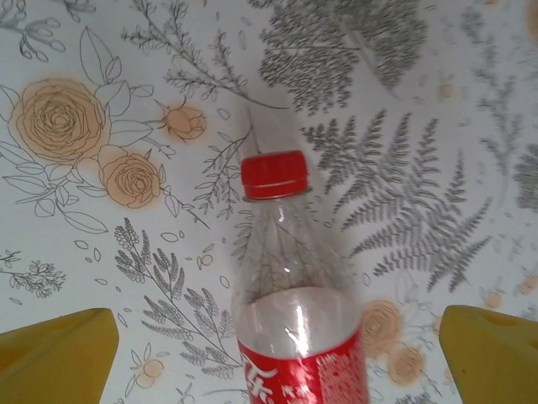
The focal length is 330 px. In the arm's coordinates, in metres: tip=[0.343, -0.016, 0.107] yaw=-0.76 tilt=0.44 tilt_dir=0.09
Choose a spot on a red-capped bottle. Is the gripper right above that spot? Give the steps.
Red-capped bottle: pixel (296, 307)
Going straight down, the gripper lands at: (226, 245)
Offset right in the picture ≈ 0.022 m
Offset up in the picture ≈ -0.018 m
Picture right, in the arm's axes = (cos(yaw), sin(yaw)) = (cos(-0.76), sin(-0.76)) = (0.725, -0.689)
Picture up, in the arm's axes = (-sin(yaw), cos(yaw)) = (0.689, 0.725)
Move = offset right × picture right + offset up × picture up = 0.022 × (0.725, -0.689) + (-0.018) × (0.689, 0.725) = (0.004, -0.028) m
Target = tip + move = (0.343, -0.016) + (0.004, -0.028) = (0.347, -0.044) m
Distance to move = √(0.004² + (-0.028)²) = 0.028 m
Lined up (within 0.02 m)? 0.028 ≥ 0.02, so no
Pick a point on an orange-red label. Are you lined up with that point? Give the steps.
Orange-red label: pixel (329, 376)
Going straight down, the gripper lands at: (226, 245)
Offset right in the picture ≈ 0.032 m
Offset up in the picture ≈ -0.044 m
Picture right, in the arm's axes = (cos(yaw), sin(yaw)) = (cos(-0.76), sin(-0.76)) = (0.725, -0.689)
Picture up, in the arm's axes = (-sin(yaw), cos(yaw)) = (0.689, 0.725)
Move = offset right × picture right + offset up × picture up = 0.032 × (0.725, -0.689) + (-0.044) × (0.689, 0.725) = (-0.007, -0.054) m
Target = tip + move = (0.343, -0.016) + (-0.007, -0.054) = (0.336, -0.070) m
Distance to move = √((-0.007)² + (-0.054)²) = 0.054 m
Lined up (within 0.02 m)? 0.054 ≥ 0.02, so no
